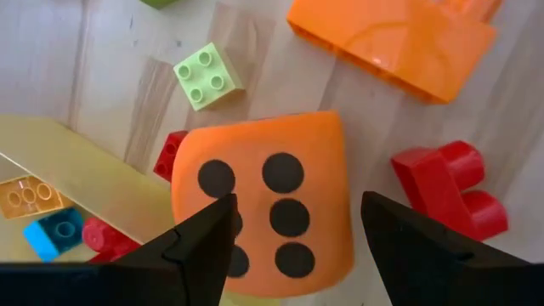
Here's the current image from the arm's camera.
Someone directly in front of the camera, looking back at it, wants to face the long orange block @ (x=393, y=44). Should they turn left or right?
left
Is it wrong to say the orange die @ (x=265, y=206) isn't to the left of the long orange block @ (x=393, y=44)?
yes
